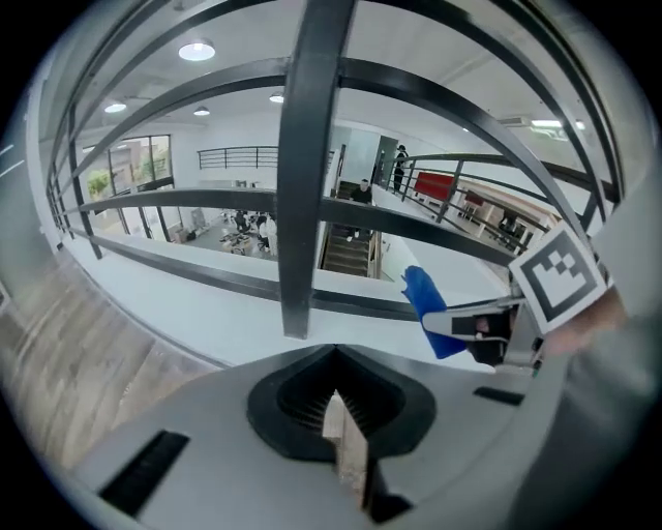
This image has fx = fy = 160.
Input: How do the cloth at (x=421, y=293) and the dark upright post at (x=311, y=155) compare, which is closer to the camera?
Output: The dark upright post
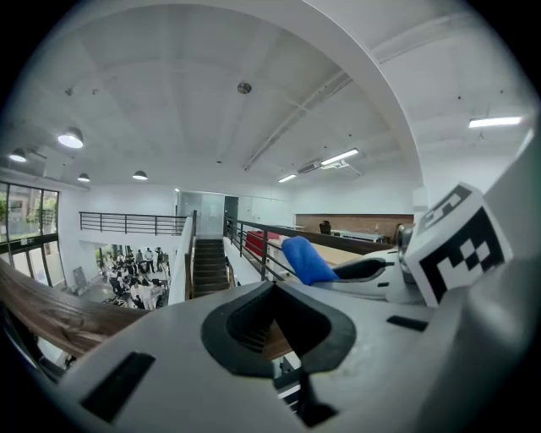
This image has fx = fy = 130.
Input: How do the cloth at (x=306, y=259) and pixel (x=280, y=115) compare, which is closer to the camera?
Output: The cloth at (x=306, y=259)
